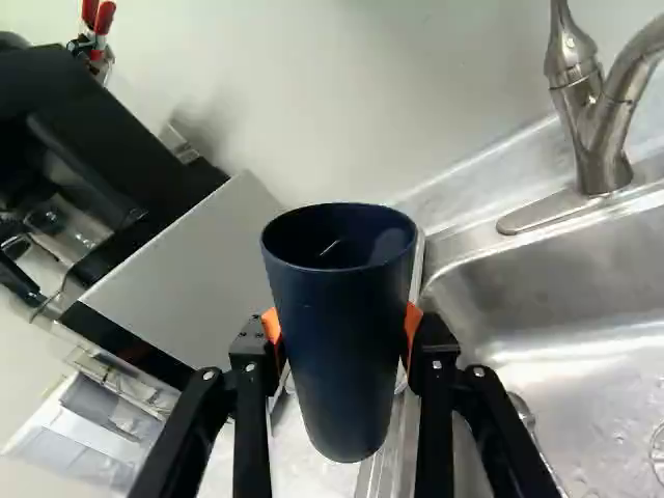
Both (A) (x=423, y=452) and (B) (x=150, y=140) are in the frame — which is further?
(B) (x=150, y=140)

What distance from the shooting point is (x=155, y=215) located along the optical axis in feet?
1.23

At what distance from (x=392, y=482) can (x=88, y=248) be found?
57.8 centimetres

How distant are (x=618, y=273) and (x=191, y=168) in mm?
679

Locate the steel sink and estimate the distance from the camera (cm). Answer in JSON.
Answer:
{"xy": [581, 259], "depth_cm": 32.7}

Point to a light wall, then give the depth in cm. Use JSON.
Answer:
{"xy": [342, 104], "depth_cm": 43.4}

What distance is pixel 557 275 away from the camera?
0.35 m

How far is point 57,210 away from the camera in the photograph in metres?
0.41

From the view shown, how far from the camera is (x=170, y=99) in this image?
1.713ft

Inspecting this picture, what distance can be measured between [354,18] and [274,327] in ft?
1.48

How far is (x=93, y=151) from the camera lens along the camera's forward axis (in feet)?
1.12

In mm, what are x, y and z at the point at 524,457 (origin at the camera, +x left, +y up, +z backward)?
(-63, -69, -83)

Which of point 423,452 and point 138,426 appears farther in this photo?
point 138,426

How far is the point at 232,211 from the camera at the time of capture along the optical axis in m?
0.44

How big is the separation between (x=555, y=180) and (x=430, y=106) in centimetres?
23.0

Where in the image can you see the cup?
(342, 342)

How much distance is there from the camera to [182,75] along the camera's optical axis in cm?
48.3

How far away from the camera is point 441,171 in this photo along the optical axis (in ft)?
1.49

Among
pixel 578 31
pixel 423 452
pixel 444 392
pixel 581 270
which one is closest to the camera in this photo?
pixel 423 452

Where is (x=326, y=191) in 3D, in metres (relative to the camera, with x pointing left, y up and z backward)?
(0.034, 0.150, -0.553)
